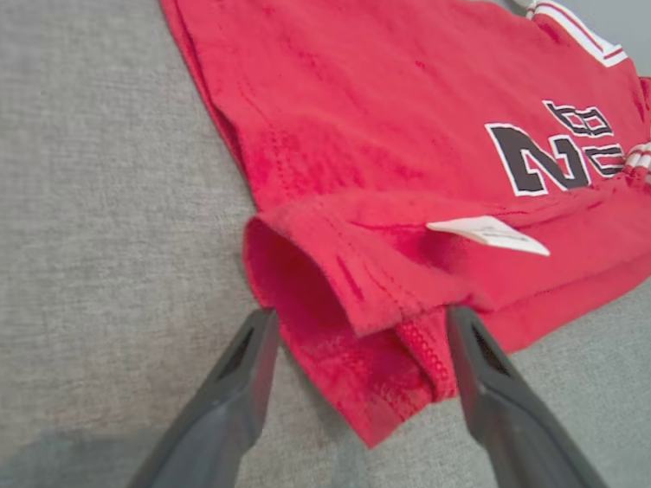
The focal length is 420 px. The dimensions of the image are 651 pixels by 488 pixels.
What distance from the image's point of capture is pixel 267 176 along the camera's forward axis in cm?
15.3

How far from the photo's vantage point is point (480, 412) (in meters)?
0.075

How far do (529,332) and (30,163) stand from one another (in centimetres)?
19.0

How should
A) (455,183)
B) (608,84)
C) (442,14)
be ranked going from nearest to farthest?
(455,183) → (442,14) → (608,84)

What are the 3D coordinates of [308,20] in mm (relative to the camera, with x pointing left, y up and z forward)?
(7, 97, 196)

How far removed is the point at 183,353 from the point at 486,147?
6.92 inches

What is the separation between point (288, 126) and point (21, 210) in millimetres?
85

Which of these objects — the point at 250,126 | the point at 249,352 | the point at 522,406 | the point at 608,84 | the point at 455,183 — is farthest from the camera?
the point at 608,84

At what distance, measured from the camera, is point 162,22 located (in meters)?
0.168

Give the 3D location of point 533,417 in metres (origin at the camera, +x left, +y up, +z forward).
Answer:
(-0.036, -0.030, 0.067)

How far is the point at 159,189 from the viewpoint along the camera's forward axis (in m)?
0.138

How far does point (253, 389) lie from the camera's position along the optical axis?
8.3cm

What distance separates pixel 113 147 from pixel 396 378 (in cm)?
11.2

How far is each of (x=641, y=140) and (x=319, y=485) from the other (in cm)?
35.9

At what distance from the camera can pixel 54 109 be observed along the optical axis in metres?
0.135

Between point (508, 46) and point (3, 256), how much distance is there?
0.295m

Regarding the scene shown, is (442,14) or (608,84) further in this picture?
(608,84)

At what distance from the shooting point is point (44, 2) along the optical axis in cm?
15.0

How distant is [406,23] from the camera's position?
22.9 cm

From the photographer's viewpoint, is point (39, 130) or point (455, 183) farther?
point (455, 183)

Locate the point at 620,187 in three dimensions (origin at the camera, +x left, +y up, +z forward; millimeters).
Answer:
(-190, 38, 256)

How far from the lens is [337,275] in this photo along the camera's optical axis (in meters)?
0.108

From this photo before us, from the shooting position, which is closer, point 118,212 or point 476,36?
point 118,212
